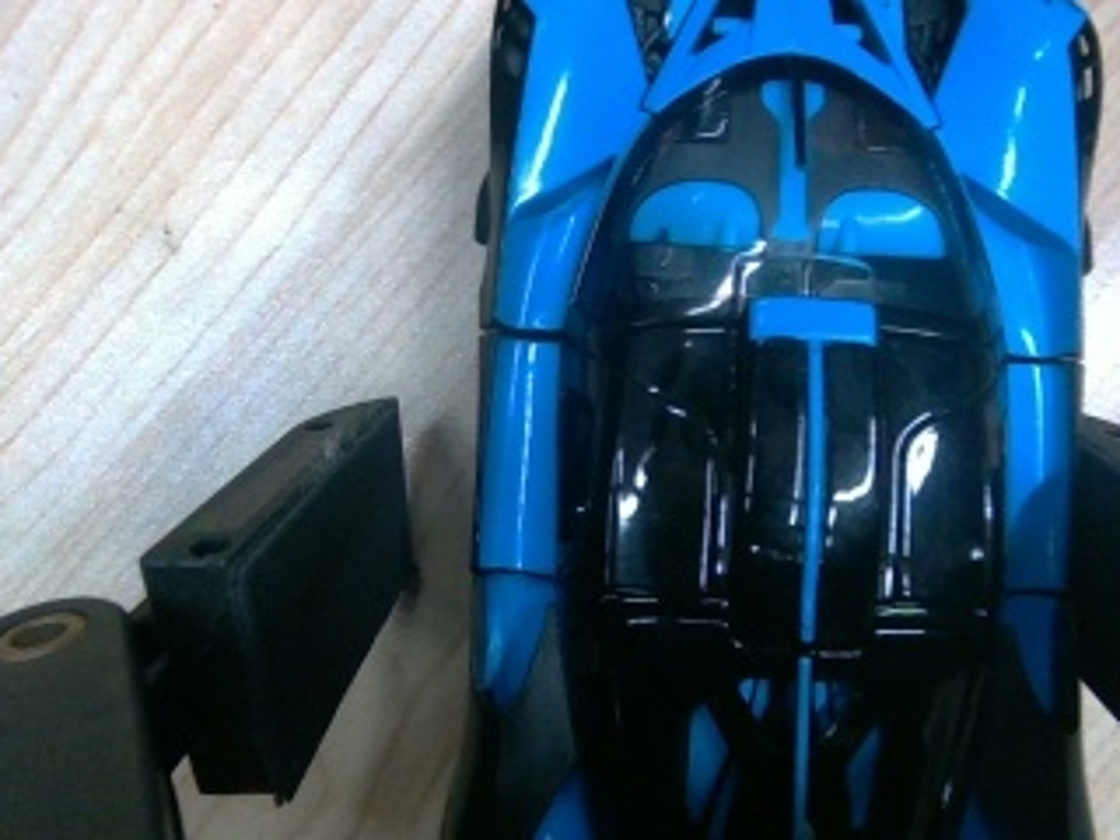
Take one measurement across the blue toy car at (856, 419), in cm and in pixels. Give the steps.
Actual size ≈ 5.7 cm
Edges: (485, 413), (1076, 424)
Size in pixels = sqrt((1076 - 485)^2 + (424 - 413)^2) = 591 px
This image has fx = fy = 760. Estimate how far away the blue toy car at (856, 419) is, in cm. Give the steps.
Depth = focal length * actual size / size in pixels = 760 * 5.7 / 591 = 7.3 cm
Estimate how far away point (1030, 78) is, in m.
0.081
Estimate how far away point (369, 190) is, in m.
0.105
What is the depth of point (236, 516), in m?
0.065
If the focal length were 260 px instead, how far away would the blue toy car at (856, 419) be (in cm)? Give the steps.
Depth = focal length * actual size / size in pixels = 260 * 5.7 / 591 = 2.5 cm
